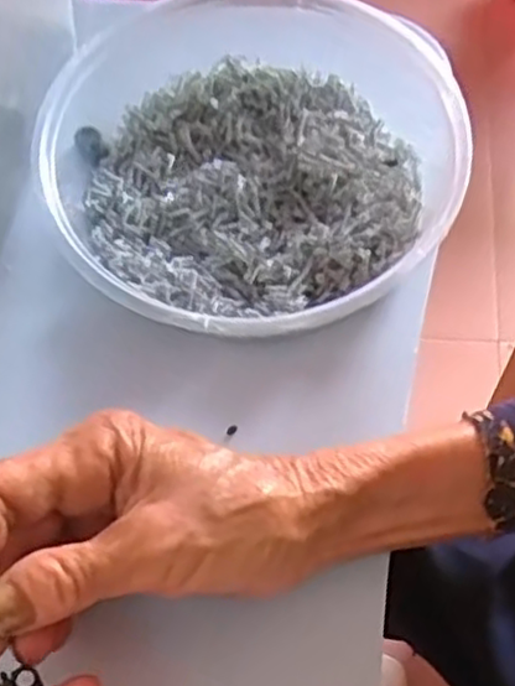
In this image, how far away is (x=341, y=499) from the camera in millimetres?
272

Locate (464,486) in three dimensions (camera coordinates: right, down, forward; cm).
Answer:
(7.6, 5.2, 28.7)

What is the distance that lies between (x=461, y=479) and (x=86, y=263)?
174 mm

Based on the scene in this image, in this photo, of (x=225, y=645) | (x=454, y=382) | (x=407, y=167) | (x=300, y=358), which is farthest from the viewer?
(x=454, y=382)

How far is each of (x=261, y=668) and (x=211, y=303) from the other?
15.7 centimetres

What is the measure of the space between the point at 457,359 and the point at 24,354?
90.8 cm

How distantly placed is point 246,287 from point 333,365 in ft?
0.174

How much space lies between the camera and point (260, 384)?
1.184 feet

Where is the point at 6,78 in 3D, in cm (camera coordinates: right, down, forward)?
(-10.6, -11.1, 37.0)

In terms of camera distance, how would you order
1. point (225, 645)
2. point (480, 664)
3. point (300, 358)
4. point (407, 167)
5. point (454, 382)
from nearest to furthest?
1. point (225, 645)
2. point (300, 358)
3. point (407, 167)
4. point (480, 664)
5. point (454, 382)

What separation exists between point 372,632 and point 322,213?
18.9 cm

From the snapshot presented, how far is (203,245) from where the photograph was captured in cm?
38.2

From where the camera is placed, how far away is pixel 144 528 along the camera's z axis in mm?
250

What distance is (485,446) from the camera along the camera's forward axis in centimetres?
28.5

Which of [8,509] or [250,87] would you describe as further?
[250,87]

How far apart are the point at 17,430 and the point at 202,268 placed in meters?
0.108

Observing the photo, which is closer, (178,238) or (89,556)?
(89,556)

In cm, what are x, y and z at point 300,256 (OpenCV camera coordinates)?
(1.9, -3.7, 36.6)

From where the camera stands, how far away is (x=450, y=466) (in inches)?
11.20

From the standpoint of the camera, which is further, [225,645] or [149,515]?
[225,645]

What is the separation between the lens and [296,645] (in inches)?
11.59

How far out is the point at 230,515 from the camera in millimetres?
254

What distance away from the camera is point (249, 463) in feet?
0.887
